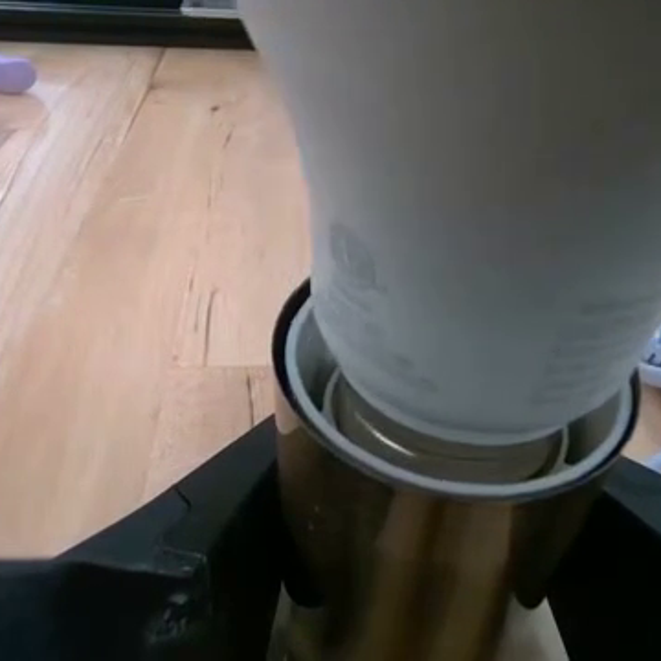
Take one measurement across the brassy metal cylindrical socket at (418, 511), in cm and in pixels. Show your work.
Actual size ≈ 3.8 cm
Opposite edges: (280, 470), (561, 554)
Apparent size = √((561 - 280)² + (554 - 470)²) = 293 px
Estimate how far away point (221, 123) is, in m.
0.312
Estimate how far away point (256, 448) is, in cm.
8.5
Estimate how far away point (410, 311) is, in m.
0.056
